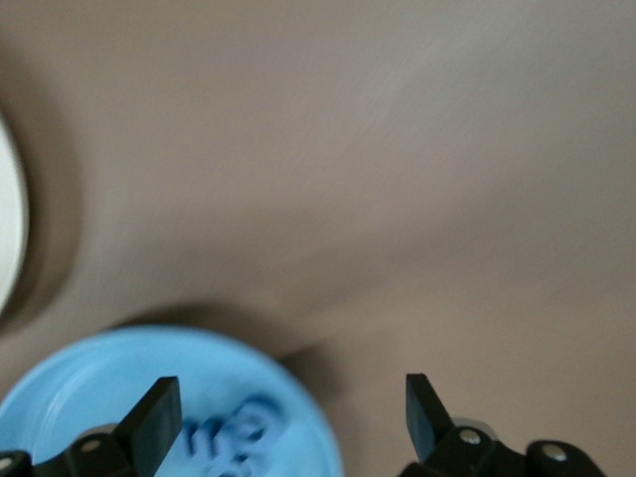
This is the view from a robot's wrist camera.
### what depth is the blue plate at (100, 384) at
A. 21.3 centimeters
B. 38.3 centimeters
A

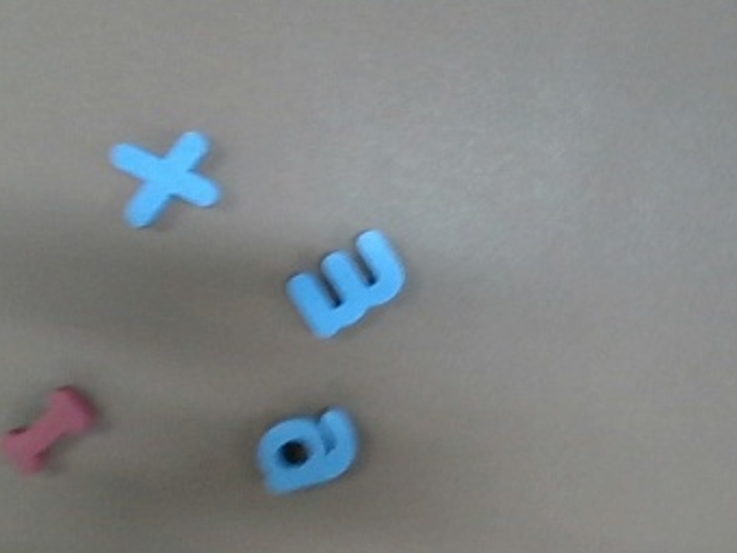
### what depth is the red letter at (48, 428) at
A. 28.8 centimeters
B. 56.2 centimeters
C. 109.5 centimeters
A

